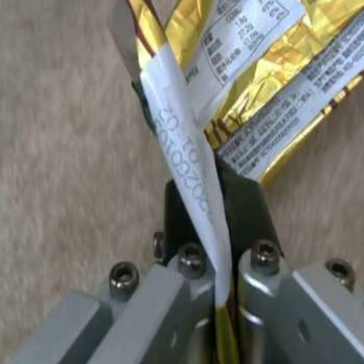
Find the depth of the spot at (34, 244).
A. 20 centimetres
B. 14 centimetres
B
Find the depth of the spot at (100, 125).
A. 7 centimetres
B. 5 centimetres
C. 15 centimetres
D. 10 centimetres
C
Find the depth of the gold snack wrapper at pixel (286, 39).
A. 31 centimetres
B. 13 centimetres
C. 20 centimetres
B
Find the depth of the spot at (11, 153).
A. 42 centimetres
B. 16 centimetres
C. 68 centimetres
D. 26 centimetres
B
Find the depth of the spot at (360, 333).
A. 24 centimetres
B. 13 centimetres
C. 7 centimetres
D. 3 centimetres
C
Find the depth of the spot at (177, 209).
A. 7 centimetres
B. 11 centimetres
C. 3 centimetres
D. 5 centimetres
B
